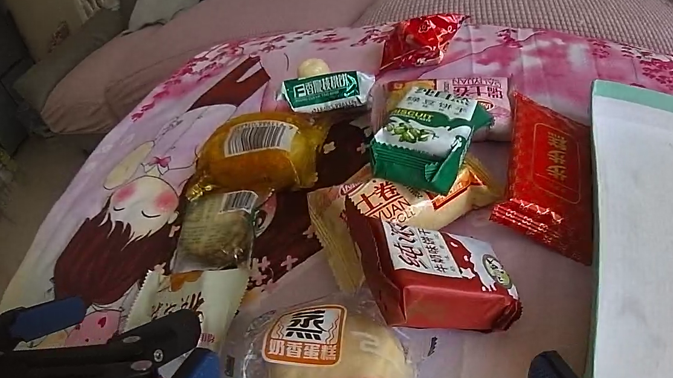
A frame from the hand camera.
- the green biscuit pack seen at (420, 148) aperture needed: 44 millimeters
